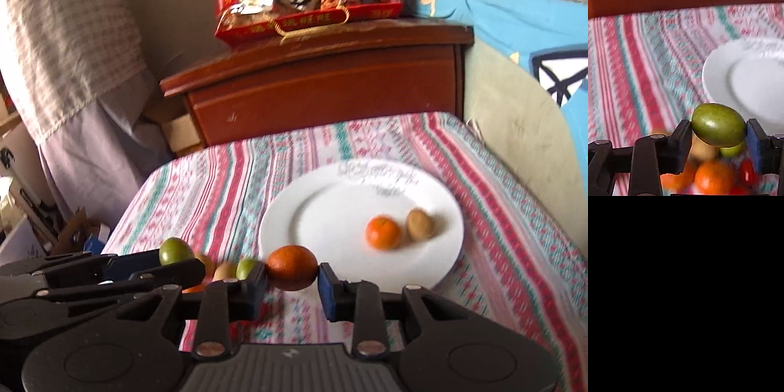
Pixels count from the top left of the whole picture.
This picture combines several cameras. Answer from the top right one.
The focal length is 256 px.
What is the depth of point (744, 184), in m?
0.203
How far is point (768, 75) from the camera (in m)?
0.339
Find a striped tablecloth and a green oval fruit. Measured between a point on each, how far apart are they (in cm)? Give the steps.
Striped tablecloth: pixel (590, 74), depth: about 30.1 cm
Green oval fruit: pixel (719, 125), depth: about 14.4 cm
Offset in the image plane: about 16.9 cm
Depth offset = 30.1 - 14.4 = 15.7 cm
Straight-line distance = sqrt(offset in the image plane^2 + depth offset^2) = sqrt(16.9^2 + 15.7^2) = 23.1 cm
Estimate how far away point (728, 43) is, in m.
0.371
